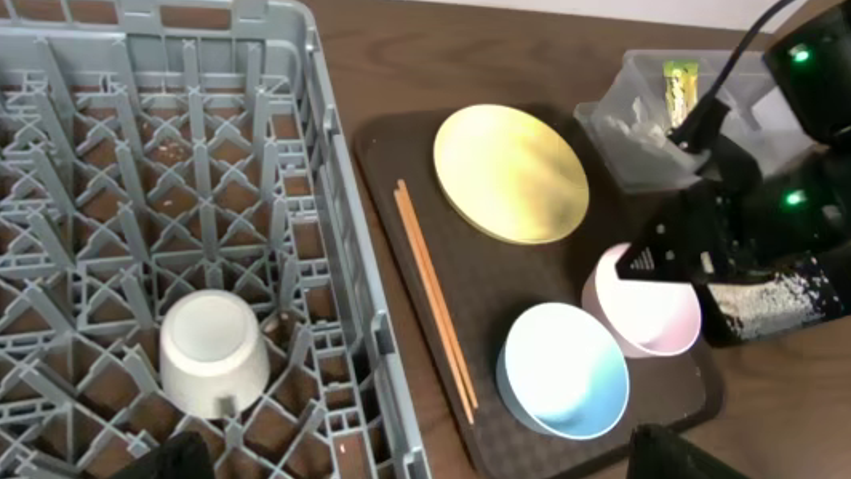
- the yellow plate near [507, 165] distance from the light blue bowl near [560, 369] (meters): 0.24
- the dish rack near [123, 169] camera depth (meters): 0.41
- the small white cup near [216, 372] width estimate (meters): 0.06
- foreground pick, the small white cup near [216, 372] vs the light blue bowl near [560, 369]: small white cup
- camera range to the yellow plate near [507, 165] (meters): 0.59
